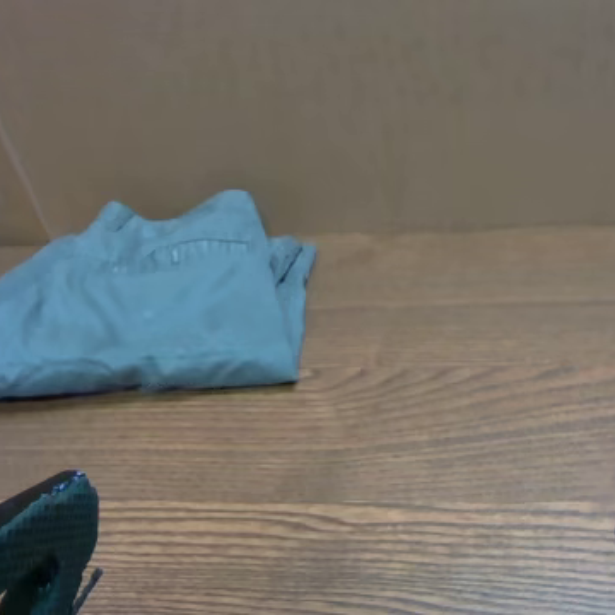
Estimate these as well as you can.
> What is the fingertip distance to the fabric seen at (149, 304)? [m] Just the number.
0.385
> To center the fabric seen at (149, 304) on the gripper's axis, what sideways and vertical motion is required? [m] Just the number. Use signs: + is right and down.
(-0.169, 0.118)
